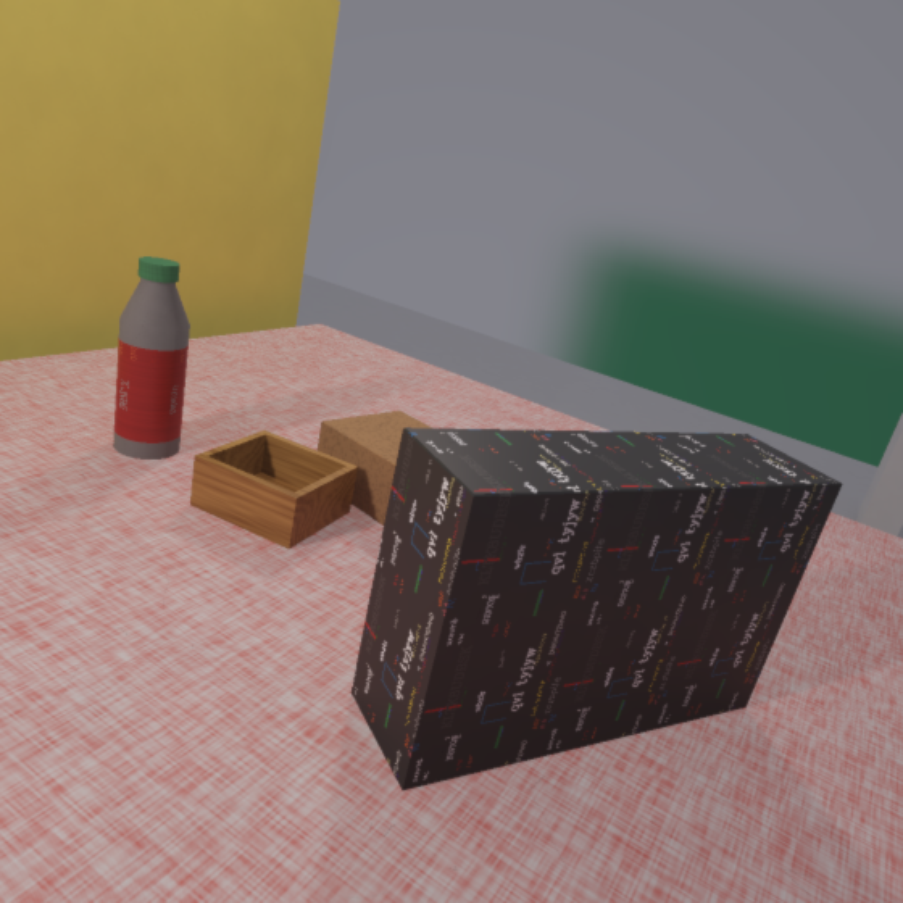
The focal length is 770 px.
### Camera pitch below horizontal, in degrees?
21

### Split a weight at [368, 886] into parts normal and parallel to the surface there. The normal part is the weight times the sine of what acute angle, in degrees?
90

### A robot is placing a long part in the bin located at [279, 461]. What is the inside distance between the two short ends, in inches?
3.1

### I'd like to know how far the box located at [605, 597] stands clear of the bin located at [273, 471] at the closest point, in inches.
6.0

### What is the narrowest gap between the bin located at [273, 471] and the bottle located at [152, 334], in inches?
2.7

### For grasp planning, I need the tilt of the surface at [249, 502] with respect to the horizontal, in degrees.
90

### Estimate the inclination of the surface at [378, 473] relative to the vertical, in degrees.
0

